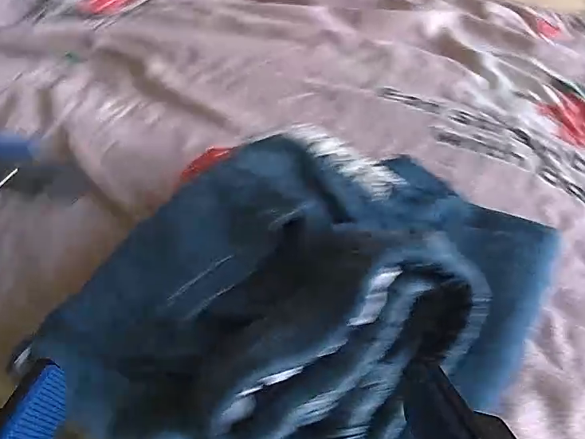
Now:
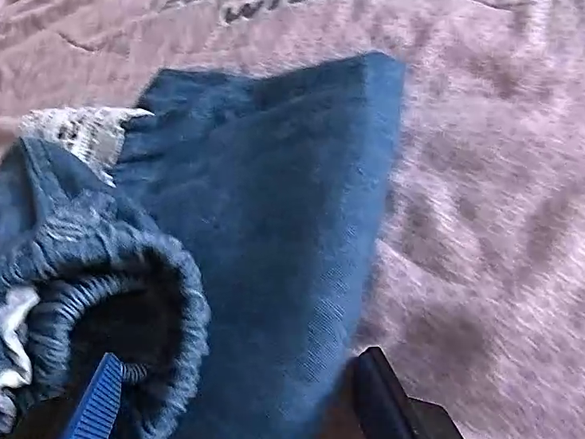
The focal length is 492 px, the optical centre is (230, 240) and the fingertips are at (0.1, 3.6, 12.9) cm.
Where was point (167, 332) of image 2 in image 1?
[423, 334]
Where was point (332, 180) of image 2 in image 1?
[520, 292]
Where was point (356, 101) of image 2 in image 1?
[540, 253]
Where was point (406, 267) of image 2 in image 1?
[537, 351]
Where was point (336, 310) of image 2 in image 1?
[510, 357]
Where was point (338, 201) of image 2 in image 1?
[522, 305]
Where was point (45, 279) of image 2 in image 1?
[412, 268]
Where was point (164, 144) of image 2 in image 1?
[410, 214]
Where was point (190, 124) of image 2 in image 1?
[429, 211]
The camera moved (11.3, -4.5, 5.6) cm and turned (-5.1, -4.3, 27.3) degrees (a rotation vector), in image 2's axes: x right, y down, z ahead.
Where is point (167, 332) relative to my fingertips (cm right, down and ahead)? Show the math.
In image 1: (423, 334)
Lens distortion: too large to triangulate
Depth ≈ 11.3 cm
Right of the camera = (x − centre x) × depth ÷ focal length = (167 − 230) × 11.3 ÷ 492 = -1.4 cm
Down from the camera = (y − centre y) × depth ÷ focal length = (332 − 240) × 11.3 ÷ 492 = 2.1 cm
From the fingertips = (right, down, depth) − fingertips = (-1.4, 2.1, 11.3) − (0.1, 3.6, 12.9) = (-1.5, -1.5, -1.6) cm
Between the fingers? no
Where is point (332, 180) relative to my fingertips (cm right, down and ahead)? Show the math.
In image 1: (520, 292)
Lens distortion: too large to triangulate
Depth ≈ 12.7 cm
Right of the camera = (x − centre x) × depth ÷ focal length = (332 − 230) × 12.7 ÷ 492 = 2.6 cm
Down from the camera = (y − centre y) × depth ÷ focal length = (180 − 240) × 12.7 ÷ 492 = -1.5 cm
From the fingertips = (right, down, depth) − fingertips = (2.6, -1.5, 12.7) − (0.1, 3.6, 12.9) = (2.5, -5.1, -0.2) cm
Between the fingers? no
